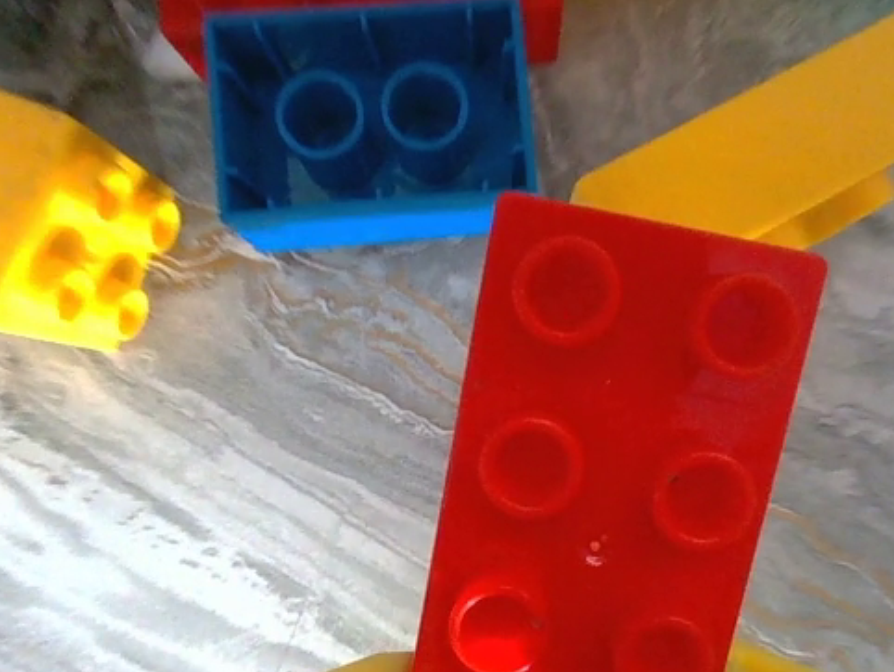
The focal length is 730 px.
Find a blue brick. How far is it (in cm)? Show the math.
Position in the image: (368, 121)
Endpoints: (214, 135), (532, 111)
Apparent span = sqrt((532 - 214)**2 + (135 - 111)**2) = 319 px
Physical span ~ 4.8 cm
Depth = focal length * physical span / apparent span = 730 * 4.8 / 319 = 11.0 cm
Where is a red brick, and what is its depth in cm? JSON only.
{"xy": [618, 502], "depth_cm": 7.2}
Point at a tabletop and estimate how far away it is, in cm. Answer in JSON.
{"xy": [164, 520], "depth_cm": 12.9}
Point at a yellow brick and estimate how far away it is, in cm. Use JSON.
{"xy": [43, 214], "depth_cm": 10.1}
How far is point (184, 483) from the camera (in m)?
0.13
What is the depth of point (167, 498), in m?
0.13
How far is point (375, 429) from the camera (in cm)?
13.0
